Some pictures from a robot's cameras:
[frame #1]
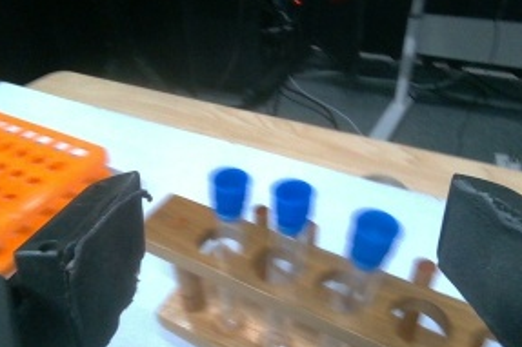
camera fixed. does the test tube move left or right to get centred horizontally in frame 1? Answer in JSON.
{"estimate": "left"}
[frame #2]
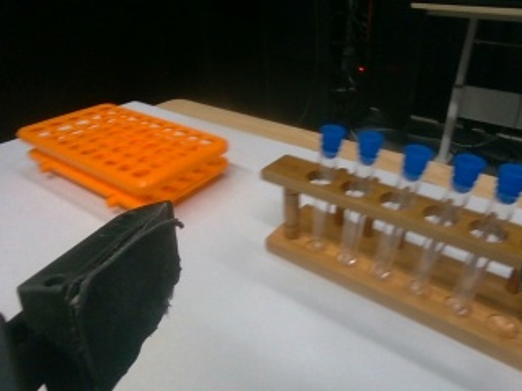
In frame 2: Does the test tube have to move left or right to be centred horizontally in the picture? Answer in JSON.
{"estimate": "left"}
